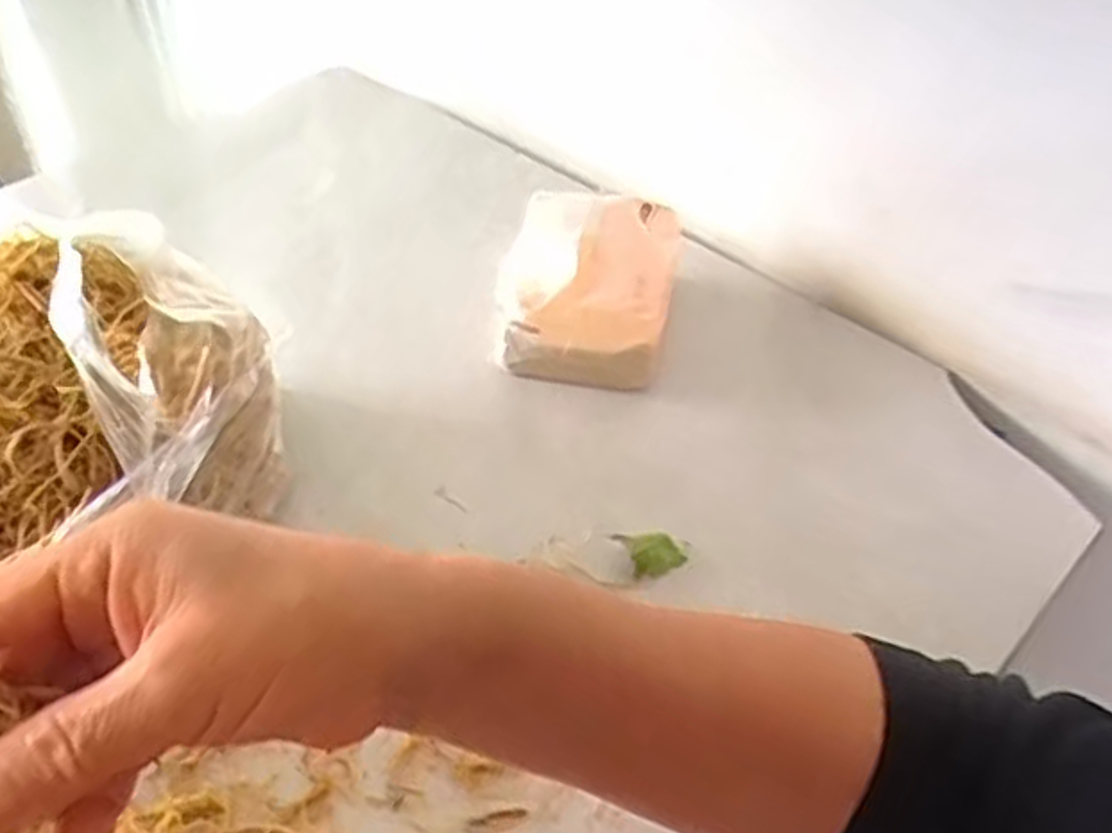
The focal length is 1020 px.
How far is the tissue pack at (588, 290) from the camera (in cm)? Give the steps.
Opposite edges: (588, 195), (589, 387)
Real size ≈ 11.5 cm
Size in the image = √((589 − 588)² + (387 − 195)²) = 192 px
Distance = focal length × real size / size in the image = 1020 × 11.5 / 192 = 61.1 cm
